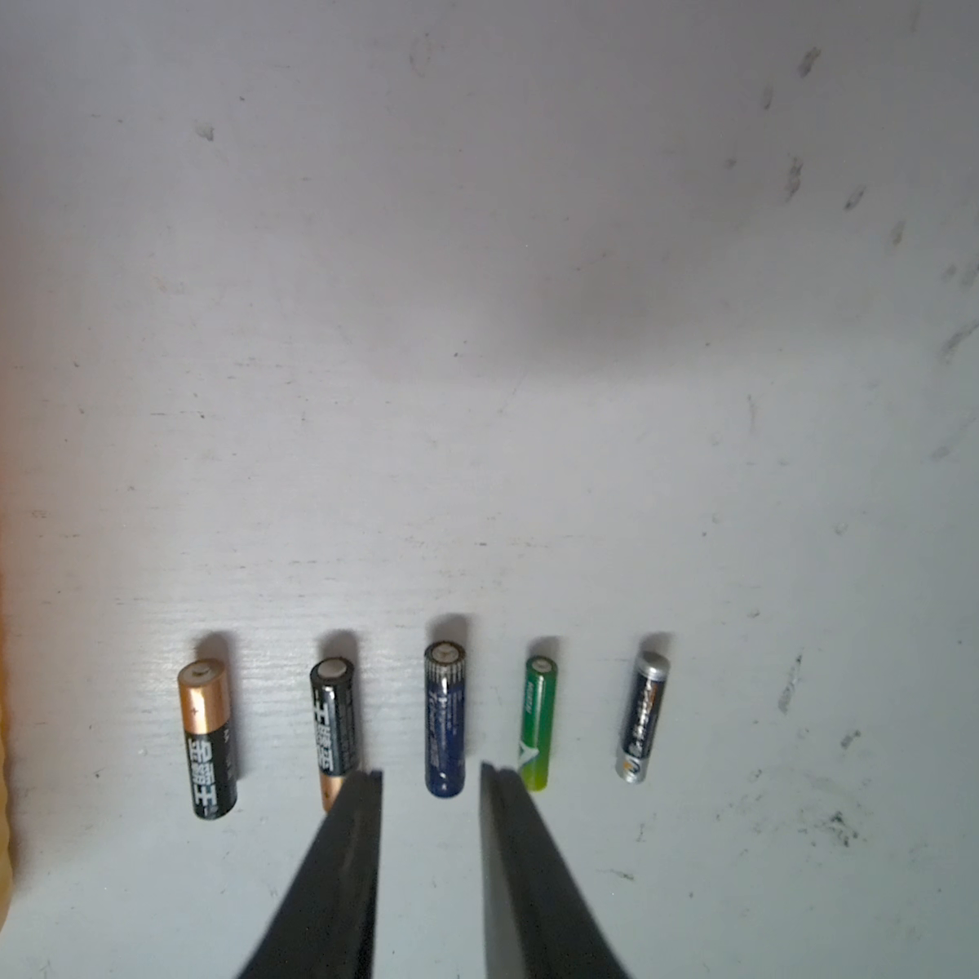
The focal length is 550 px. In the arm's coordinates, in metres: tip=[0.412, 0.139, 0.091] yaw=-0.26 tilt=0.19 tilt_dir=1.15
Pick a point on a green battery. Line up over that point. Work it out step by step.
Green battery: pixel (541, 667)
Where the gripper would land: (418, 587)
Gap right in the picture: about 0.038 m
Gap up in the picture: about -0.024 m
Picture right, in the arm's axes = (cos(yaw), sin(yaw)) = (cos(-0.26), sin(-0.26)) = (0.966, -0.257)
Picture up, in the arm's axes = (-sin(yaw), cos(yaw)) = (0.257, 0.966)
Move = gap right * picture right + gap up * picture up = 0.038 * (0.966, -0.257) + (-0.024) * (0.257, 0.966) = (0.031, -0.033) m
Goal = tip + move = (0.412, 0.139) + (0.031, -0.033) = (0.443, 0.106) m
Length of the move = sqrt(0.031^2 + (-0.033)^2) = 0.045 m
Lined up already (within 0.02 m)? 0.045 >= 0.02, so no
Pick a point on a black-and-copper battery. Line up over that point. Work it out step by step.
Black-and-copper battery: pixel (204, 678)
Where the gripper would land: (418, 587)
Gap right in the picture: about -0.065 m
Gap up in the picture: about -0.024 m
Picture right, in the arm's axes = (cos(yaw), sin(yaw)) = (cos(-0.26), sin(-0.26)) = (0.966, -0.257)
Picture up, in the arm's axes = (-sin(yaw), cos(yaw)) = (0.257, 0.966)
Move = gap right * picture right + gap up * picture up = -0.065 * (0.966, -0.257) + (-0.024) * (0.257, 0.966) = (-0.069, -0.006) m
Goal = tip + move = (0.412, 0.139) + (-0.069, -0.006) = (0.343, 0.133) m
Length of the move = sqrt((-0.069)^2 + (-0.006)^2) = 0.069 m
Lined up already (within 0.02 m)? 0.069 >= 0.02, so no
